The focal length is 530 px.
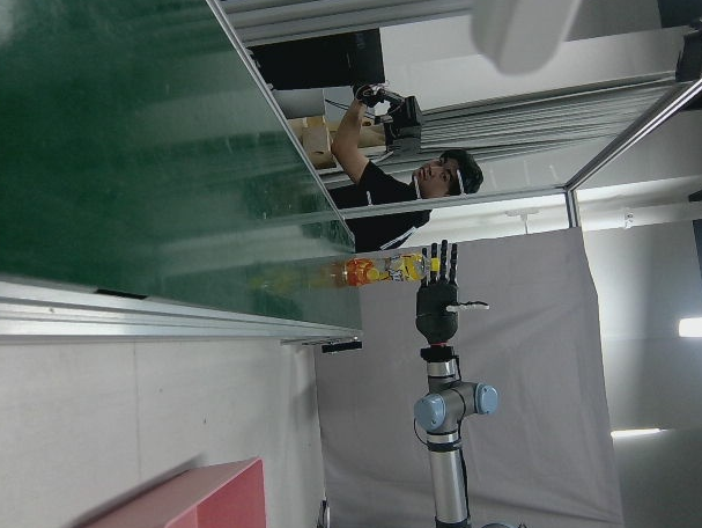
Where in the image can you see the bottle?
(381, 269)

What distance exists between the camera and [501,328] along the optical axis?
174.7 centimetres

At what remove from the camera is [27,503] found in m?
0.46

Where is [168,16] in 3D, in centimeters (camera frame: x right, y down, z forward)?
(-11.6, -15.7, 34.0)

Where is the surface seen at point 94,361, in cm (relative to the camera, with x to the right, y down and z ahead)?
(-27.4, 10.4, 57.4)

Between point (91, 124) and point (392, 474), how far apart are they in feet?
5.56

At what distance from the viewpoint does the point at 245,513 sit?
768 millimetres

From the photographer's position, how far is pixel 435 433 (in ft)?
4.11

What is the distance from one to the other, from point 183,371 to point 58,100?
24.72 inches

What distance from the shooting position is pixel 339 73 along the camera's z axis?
142.8 cm

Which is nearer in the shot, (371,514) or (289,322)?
(289,322)

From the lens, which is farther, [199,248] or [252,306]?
[252,306]

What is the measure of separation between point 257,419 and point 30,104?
0.99 m

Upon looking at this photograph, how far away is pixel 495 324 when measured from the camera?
5.747 ft

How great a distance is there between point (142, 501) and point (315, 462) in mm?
1112

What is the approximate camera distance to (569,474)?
5.464 ft

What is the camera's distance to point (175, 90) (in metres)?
0.34

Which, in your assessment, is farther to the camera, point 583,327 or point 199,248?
point 583,327
